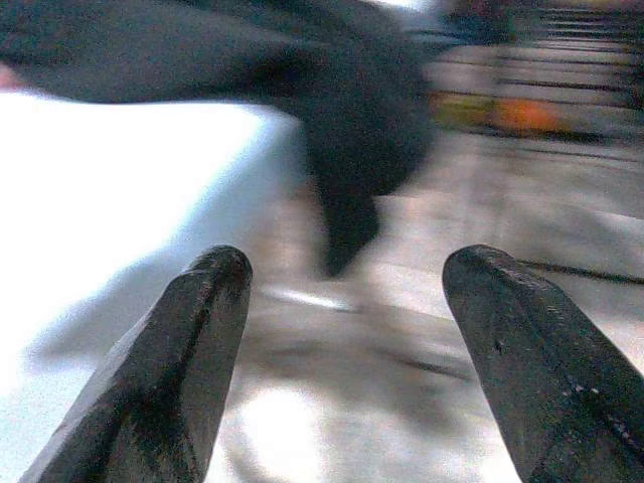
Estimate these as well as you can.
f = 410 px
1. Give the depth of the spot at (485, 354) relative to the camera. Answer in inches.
Measured from the camera, the spot at (485, 354) is 3.2 in away.
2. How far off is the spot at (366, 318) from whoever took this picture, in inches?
In this image, the depth of the spot at (366, 318) is roughly 38.2 in.
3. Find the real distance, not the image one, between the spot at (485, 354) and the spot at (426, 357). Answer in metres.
In the real scene, the spot at (485, 354) and the spot at (426, 357) are separated by 0.875 m, point to point.
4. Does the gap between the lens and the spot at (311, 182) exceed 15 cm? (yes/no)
yes
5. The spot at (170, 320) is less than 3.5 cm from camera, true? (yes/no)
no
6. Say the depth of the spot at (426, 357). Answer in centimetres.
The spot at (426, 357) sits 90.3 cm from the camera.
